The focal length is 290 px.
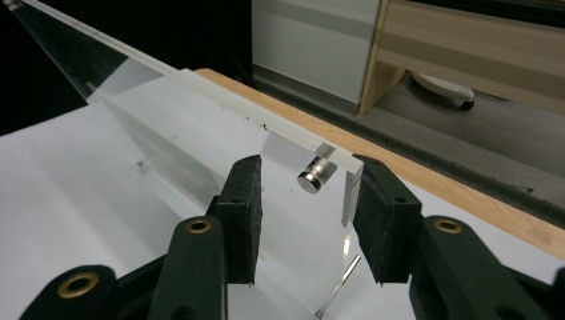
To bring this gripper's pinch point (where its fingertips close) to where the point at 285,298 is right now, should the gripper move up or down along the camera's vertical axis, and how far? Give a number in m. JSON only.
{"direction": "down", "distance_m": 0.127}

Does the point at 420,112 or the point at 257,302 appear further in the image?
the point at 420,112

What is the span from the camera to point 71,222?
1.114ft

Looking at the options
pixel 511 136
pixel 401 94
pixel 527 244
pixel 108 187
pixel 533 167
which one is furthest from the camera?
pixel 401 94

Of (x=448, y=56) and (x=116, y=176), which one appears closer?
(x=116, y=176)

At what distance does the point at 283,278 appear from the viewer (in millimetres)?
280

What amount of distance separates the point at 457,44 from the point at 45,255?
1.37 meters

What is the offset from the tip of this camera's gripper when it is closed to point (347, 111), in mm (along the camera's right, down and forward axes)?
(350, -273, 1488)

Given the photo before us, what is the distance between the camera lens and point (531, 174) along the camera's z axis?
1258 millimetres

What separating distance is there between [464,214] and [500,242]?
0.04 m

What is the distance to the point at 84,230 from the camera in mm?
333

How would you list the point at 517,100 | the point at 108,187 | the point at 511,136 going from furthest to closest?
the point at 511,136, the point at 517,100, the point at 108,187

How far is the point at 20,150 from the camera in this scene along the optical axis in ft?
1.42

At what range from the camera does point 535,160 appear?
4.319 ft

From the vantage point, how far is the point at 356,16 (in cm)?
128.3

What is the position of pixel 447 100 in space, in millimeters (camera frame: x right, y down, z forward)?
(965, -345, 1685)

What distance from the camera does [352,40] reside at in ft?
4.45

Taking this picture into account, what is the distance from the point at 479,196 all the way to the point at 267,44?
147.1cm

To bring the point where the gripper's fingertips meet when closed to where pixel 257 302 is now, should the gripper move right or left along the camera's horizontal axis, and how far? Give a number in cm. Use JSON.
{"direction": "left", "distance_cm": 3.2}

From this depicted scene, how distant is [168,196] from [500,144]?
1.59 metres

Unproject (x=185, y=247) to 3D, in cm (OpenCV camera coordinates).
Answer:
(-2.0, 1.9, 6.1)

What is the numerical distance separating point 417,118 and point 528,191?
1.929 ft

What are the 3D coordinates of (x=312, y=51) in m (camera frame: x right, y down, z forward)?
(0.159, -0.564, 1.508)

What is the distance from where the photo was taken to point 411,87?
1.79m

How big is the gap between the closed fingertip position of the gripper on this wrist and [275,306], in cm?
21.0

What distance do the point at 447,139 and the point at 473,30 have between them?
53.3cm

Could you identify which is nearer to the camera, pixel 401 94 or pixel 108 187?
pixel 108 187
